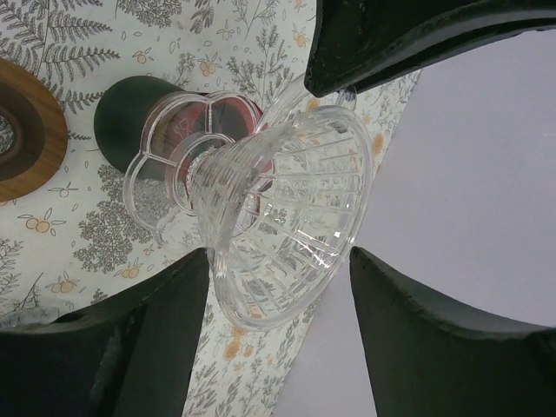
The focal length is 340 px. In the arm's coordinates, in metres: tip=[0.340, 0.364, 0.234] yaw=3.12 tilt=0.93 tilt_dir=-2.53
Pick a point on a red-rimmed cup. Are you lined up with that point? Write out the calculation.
Red-rimmed cup: pixel (131, 114)
Spot straight below the gripper: (91, 171)
Error right in the image ≈ 0.023 m
Error up in the image ≈ 0.049 m
Image right, in the arm's axes = (cos(yaw), sin(yaw)) = (cos(3.12), sin(3.12)) = (-1.000, 0.022)
Image up, in the arm's axes = (-sin(yaw), cos(yaw)) = (-0.022, -1.000)
Move = error right * image right + error up * image up = 0.023 * (-1.000, 0.022) + 0.049 * (-0.022, -1.000) = (-0.024, -0.048) m
Target = tip + move = (0.340, 0.364) + (-0.024, -0.048) = (0.316, 0.316) m
Length of the move = sqrt((-0.024)^2 + (-0.048)^2) = 0.054 m
Lined up (within 0.02 m)? 0.054 >= 0.02, so no
